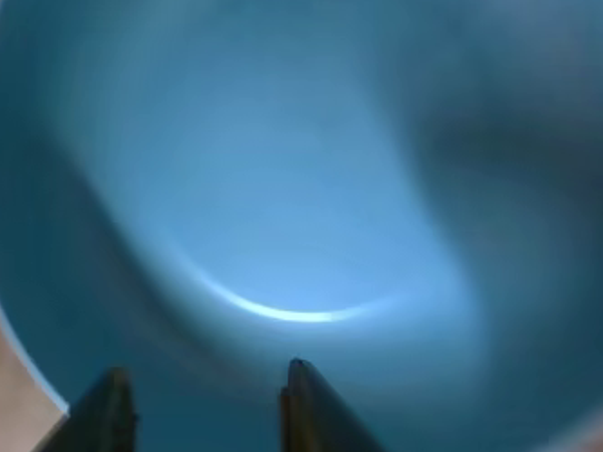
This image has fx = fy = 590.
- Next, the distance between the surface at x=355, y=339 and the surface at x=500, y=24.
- 10.3 centimeters
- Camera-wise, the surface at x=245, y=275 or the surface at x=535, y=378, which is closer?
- the surface at x=535, y=378
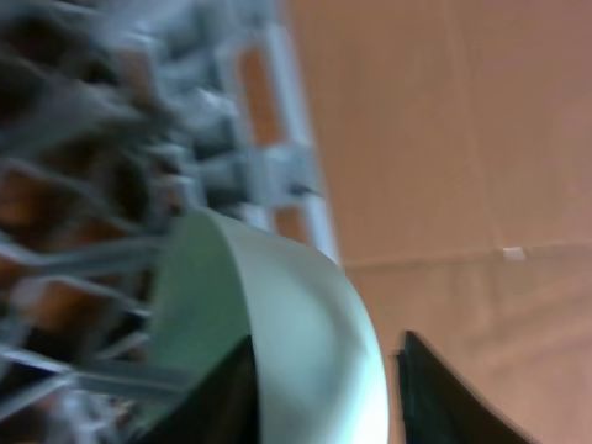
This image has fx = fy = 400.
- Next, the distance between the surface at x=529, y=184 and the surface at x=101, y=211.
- 29.9 centimeters
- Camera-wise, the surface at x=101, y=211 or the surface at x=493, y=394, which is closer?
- the surface at x=101, y=211
